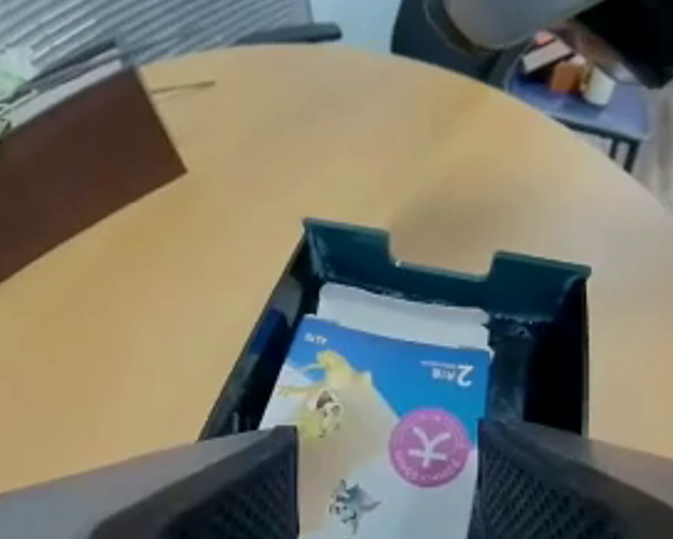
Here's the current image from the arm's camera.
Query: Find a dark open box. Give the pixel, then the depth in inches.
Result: 535,278, 5.8 inches
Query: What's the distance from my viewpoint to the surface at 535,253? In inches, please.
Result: 7.9 inches
